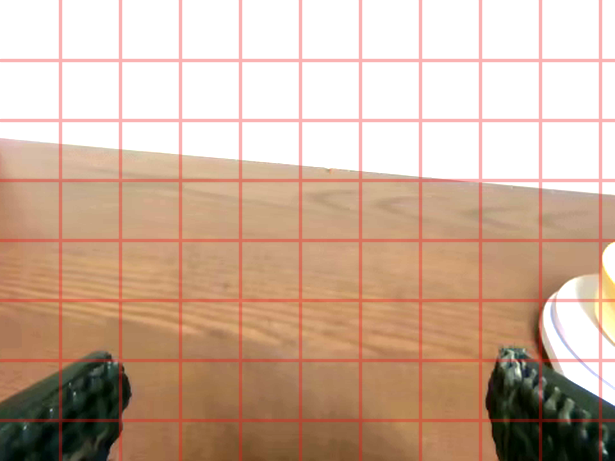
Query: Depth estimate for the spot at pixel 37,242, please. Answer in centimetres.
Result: 41.7 centimetres.
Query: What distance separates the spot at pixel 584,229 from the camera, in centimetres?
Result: 50.2 centimetres.
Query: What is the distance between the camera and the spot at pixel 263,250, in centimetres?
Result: 42.8 centimetres.
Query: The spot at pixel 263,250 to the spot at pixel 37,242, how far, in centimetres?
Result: 22.5 centimetres.
